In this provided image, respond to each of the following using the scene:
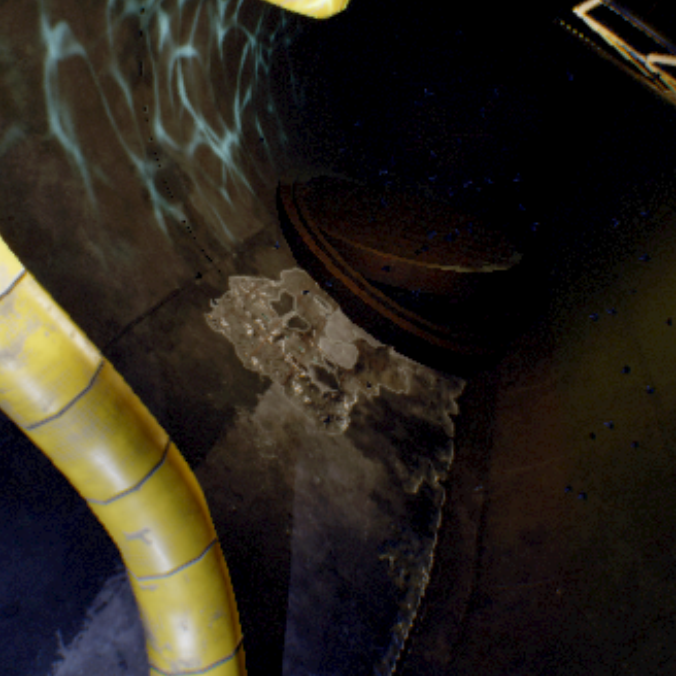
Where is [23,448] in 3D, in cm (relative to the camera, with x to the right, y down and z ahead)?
(-173, 58, 363)

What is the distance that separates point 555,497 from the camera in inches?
190

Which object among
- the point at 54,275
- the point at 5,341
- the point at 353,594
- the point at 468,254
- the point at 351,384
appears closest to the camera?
the point at 5,341

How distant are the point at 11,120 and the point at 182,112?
1.99 metres

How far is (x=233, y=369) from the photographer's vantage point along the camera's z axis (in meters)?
4.70

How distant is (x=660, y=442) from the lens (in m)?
4.41

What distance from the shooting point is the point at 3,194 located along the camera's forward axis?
369cm

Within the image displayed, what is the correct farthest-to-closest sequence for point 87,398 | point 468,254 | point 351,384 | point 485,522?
point 468,254
point 351,384
point 485,522
point 87,398

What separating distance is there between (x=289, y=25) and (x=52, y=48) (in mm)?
4341

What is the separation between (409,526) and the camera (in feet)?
15.6

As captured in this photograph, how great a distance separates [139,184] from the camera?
479 centimetres

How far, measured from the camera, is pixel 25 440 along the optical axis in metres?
3.64

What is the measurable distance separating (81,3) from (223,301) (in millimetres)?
2335

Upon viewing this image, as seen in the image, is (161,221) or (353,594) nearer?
(353,594)

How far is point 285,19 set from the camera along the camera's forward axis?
7.29m

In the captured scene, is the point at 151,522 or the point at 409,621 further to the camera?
the point at 409,621

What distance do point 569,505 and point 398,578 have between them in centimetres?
126

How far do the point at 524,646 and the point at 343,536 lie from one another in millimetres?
1166

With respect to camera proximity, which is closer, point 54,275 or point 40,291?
point 40,291

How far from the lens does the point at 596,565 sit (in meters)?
4.07

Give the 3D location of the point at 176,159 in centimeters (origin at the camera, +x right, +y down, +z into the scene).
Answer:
(-136, -151, 530)

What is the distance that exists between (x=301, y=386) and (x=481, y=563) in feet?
5.59

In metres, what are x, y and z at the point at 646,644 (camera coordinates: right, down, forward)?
(1.45, 1.42, 3.44)
